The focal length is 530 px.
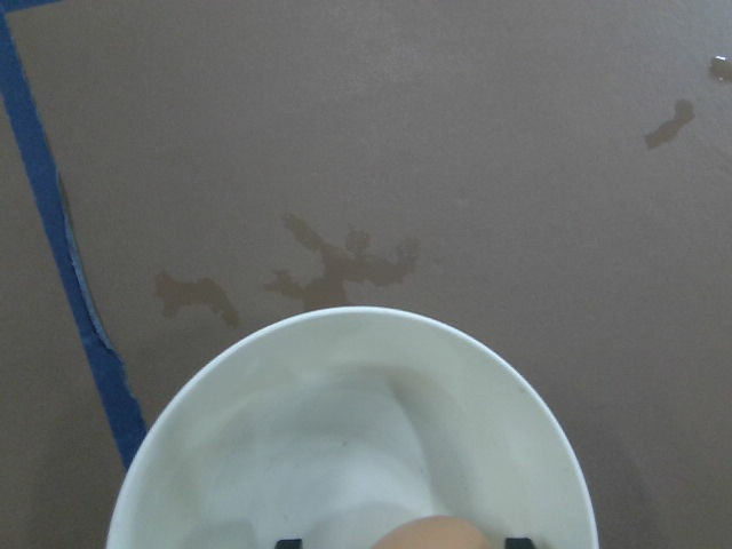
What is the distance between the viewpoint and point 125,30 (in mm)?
209

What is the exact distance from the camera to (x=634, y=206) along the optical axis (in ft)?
0.752

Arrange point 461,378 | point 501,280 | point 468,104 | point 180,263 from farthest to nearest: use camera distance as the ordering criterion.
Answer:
point 468,104, point 501,280, point 180,263, point 461,378

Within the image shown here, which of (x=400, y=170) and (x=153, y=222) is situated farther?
(x=400, y=170)

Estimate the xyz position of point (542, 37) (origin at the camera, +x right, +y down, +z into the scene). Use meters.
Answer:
(0.082, -0.112, 0.247)

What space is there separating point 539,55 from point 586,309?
0.119m

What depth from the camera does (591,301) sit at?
0.212 meters

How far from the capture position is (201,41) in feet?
0.701

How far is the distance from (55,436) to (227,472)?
0.055 meters

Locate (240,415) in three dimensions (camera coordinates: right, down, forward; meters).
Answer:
(-0.038, 0.042, 0.162)

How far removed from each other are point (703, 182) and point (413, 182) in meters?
0.137

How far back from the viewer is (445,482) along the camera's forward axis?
0.578 feet

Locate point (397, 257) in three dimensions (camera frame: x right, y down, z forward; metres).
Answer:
(0.012, -0.008, 0.203)

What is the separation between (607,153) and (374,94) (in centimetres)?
10.6

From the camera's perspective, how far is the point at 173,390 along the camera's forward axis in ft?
0.576

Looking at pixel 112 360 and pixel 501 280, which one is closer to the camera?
pixel 112 360

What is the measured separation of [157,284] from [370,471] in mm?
96

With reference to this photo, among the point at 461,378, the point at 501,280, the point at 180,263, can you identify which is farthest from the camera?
the point at 501,280

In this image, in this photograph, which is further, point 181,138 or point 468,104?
point 468,104

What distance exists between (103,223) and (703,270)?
0.240 metres

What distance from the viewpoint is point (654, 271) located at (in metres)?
0.222

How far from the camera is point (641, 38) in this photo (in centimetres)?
25.8

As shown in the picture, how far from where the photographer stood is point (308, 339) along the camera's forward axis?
0.501 feet
